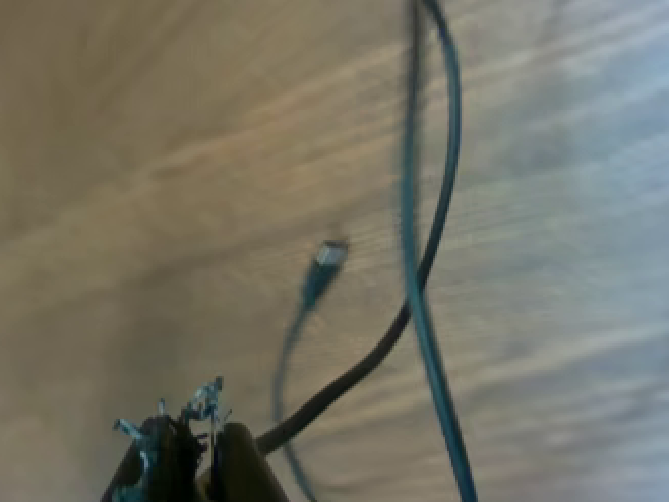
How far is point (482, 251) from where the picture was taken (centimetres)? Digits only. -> 33
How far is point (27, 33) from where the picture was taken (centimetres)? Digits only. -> 52
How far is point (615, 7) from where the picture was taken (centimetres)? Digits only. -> 29
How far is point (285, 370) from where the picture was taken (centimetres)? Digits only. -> 41
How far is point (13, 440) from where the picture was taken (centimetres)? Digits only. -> 61
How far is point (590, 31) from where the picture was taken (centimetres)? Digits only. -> 29
